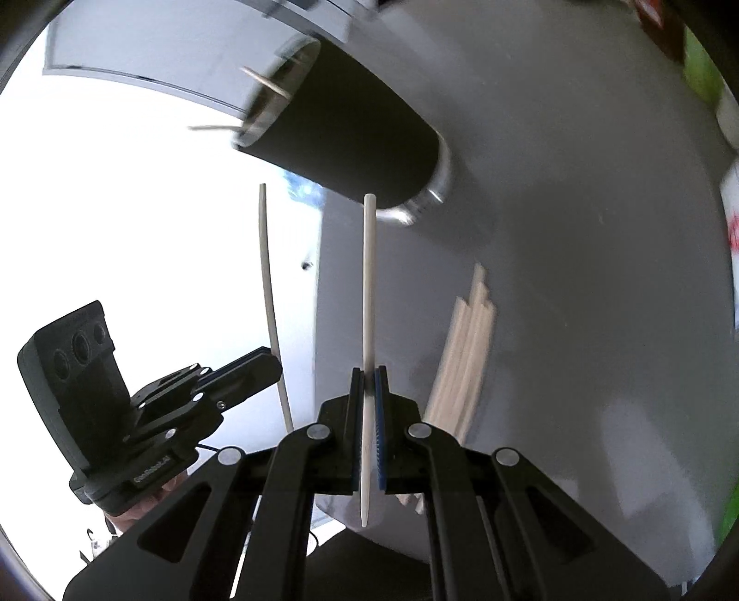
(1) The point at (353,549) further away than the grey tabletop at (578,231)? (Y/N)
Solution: Y
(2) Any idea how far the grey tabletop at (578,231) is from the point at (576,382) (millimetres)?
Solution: 103 millimetres
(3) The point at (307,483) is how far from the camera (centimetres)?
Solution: 6.0 centimetres
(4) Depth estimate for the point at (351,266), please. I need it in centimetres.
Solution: 30.1 centimetres
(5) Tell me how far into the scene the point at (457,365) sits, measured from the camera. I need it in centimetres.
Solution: 20.6 centimetres
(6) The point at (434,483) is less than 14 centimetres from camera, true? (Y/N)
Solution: Y
